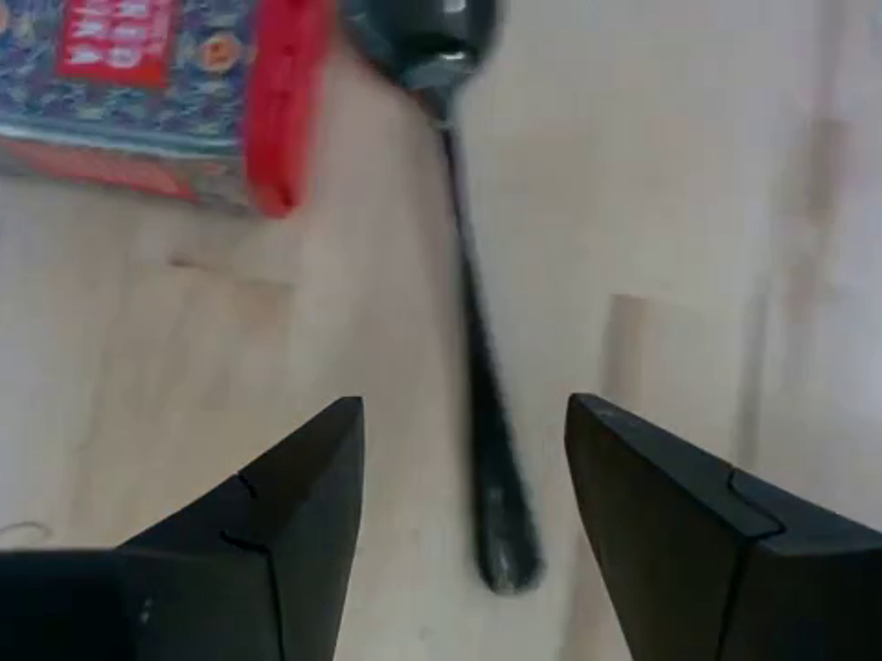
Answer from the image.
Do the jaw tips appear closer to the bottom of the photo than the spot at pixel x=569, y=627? no
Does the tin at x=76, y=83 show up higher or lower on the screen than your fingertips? higher
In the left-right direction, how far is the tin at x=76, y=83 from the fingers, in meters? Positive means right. -0.08
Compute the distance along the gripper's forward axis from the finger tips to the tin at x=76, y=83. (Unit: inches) 1
